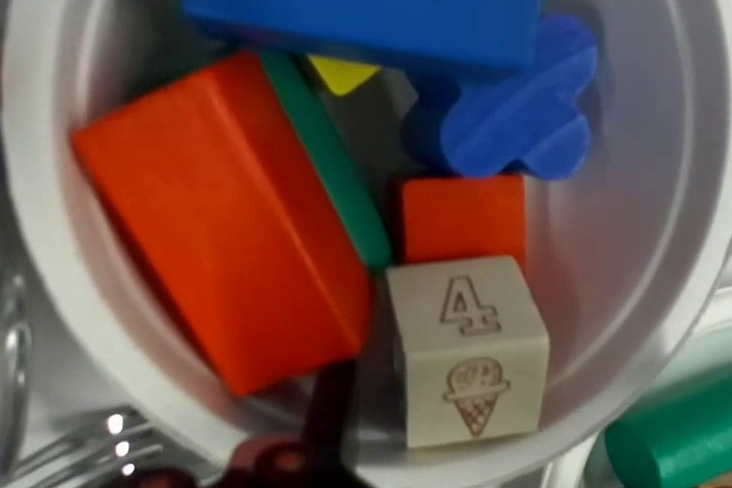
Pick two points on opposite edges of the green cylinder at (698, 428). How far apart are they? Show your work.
True span: about 3.1 cm
Opposite edges: (681, 383), (717, 477)
Span in pixels = sqrt((717 - 681)^2 + (477 - 383)^2) = 101 px
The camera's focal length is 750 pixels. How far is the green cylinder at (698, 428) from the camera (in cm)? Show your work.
Distance = focal length * true span / span in pixels = 750 * 3.1 / 101 = 23.0 cm
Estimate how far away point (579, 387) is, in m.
0.179
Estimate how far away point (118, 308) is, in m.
0.140
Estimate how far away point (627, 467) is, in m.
0.233
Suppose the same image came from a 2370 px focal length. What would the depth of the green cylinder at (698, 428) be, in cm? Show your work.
Distance = focal length * true span / span in pixels = 2370 * 3.1 / 101 = 72.7 cm
